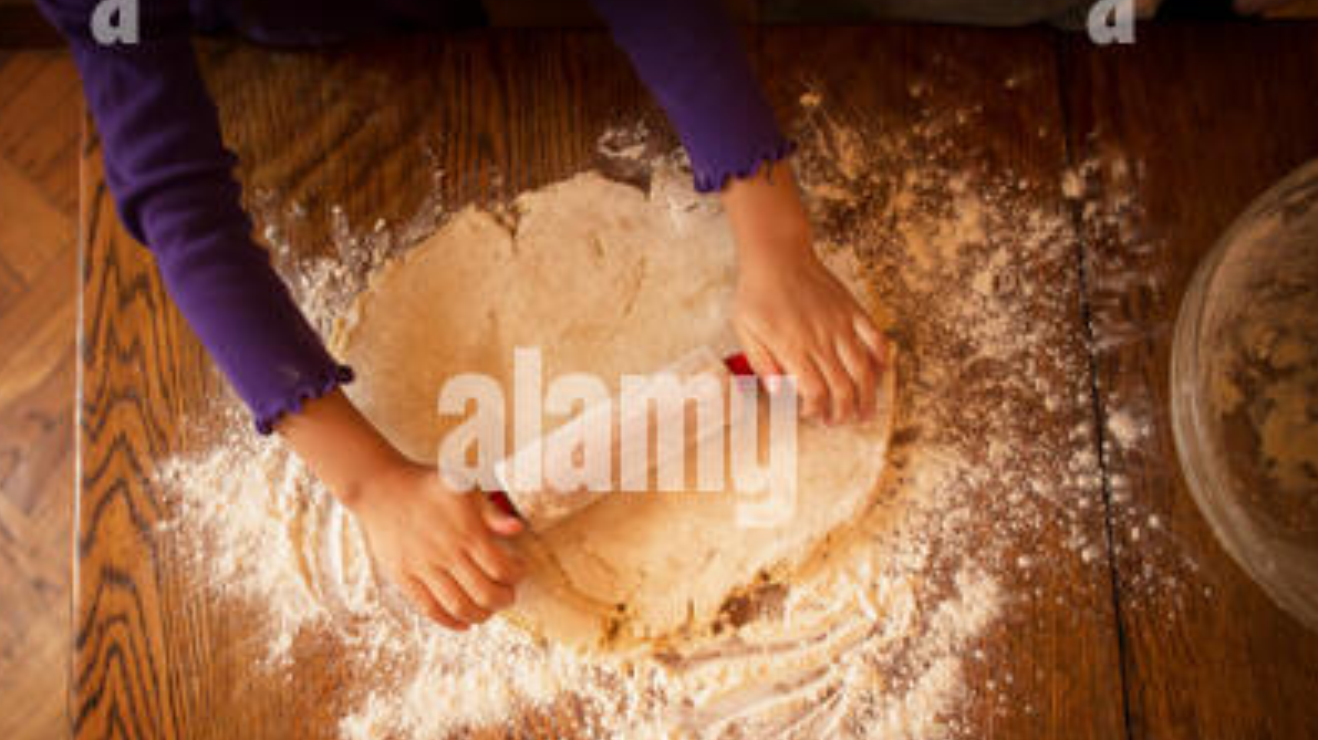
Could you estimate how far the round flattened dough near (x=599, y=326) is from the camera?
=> Approximately 54.8 cm
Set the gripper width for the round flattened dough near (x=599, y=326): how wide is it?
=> Approximately 26.0 cm
